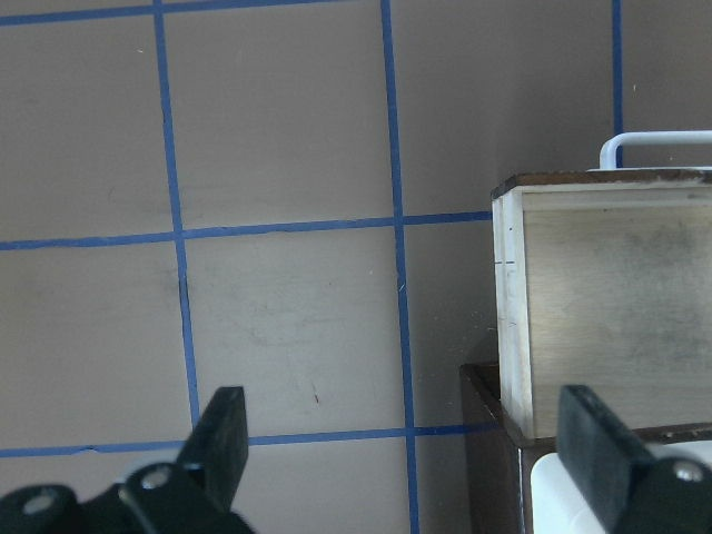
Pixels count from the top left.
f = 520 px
For this image, is the surface at 187,265 less than 1 m away from the camera? Reply YES or NO.
YES
Measure the straight-line distance from the surface at 135,405 to the surface at 597,323.
The estimated distance from the surface at 597,323 to the surface at 135,405 is 0.489 m.
The surface at 477,478 is how far from the camera?
The surface at 477,478 lies at roughly 0.523 m from the camera.
What is the distance between the surface at 187,265 and the surface at 172,343, measured point to point?
The actual distance between the surface at 187,265 and the surface at 172,343 is close to 0.089 m.
Range to the surface at 172,343?
Seen from the camera, the surface at 172,343 lies at a depth of 0.576 m.
Is the surface at 369,452 more remote from the camera than the surface at 597,323? Reply YES or NO.
YES
Tell me how far into the scene the surface at 135,405 sits, measured from the camera.
Along the camera's viewing axis, the surface at 135,405 is 0.582 m out.
